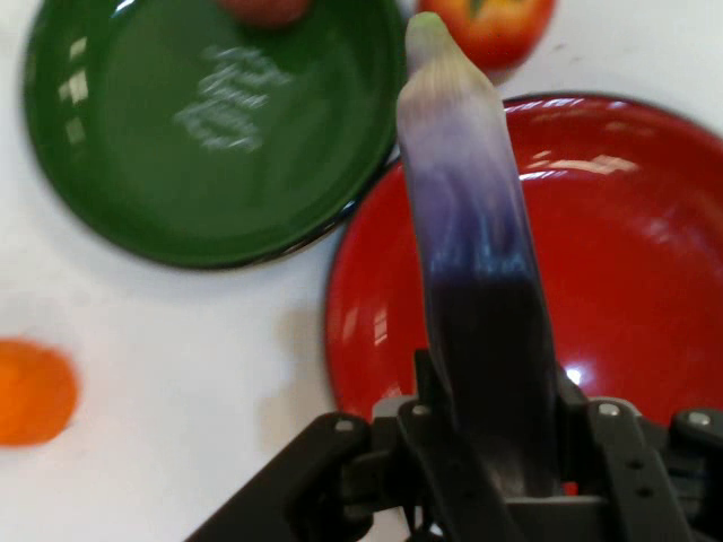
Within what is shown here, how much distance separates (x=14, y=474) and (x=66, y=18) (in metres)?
0.274

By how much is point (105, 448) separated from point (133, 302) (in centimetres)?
8.3

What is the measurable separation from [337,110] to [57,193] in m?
0.168

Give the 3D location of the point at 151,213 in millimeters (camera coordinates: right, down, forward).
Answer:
(-123, -33, 403)

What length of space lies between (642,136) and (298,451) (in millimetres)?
287

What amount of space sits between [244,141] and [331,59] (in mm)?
70

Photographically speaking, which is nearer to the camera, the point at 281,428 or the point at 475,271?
the point at 475,271

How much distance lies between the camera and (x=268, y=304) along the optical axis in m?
0.388

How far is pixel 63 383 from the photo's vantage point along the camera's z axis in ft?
1.259

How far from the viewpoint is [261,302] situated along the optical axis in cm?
38.8

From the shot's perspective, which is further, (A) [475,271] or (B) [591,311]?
(B) [591,311]

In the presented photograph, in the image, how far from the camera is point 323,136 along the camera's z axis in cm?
39.7

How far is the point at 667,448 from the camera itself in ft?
0.458

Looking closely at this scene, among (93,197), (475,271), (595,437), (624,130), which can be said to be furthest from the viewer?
(93,197)

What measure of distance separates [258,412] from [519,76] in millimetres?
240

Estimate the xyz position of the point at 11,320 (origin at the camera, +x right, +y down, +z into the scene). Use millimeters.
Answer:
(-206, 29, 405)

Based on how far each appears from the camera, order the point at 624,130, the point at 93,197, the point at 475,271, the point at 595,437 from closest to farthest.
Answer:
the point at 595,437 → the point at 475,271 → the point at 624,130 → the point at 93,197

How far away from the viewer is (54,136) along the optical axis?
16.29 inches

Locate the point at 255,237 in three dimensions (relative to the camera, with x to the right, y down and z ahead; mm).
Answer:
(-60, -18, 385)

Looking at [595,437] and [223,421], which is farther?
[223,421]

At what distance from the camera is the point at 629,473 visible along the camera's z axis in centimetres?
10.7

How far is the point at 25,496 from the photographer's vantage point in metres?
0.387

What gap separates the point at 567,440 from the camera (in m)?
0.143
